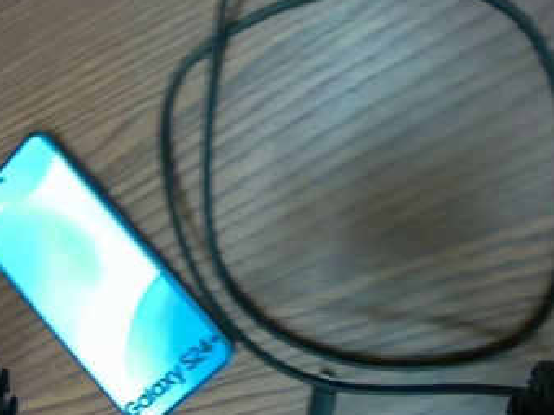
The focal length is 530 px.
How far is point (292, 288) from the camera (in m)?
0.26
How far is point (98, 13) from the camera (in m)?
0.27
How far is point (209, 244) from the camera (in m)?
0.27
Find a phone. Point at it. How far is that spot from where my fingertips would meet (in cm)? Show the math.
Where the fingertips would meet: pixel (270, 387), depth ≈ 9.5 cm
Phone: pixel (116, 306), depth ≈ 27.5 cm
Ahead = object depth − fingertip depth = 27.5 − 9.5 = 18.0 cm
Right of the fingertips ≈ -8.1 cm
Down from the fingertips ≈ 2.4 cm
Total distance = √(ahead² + right² + down²) = √(18.0² + (-8.1)² + 2.4²) = 19.9 cm
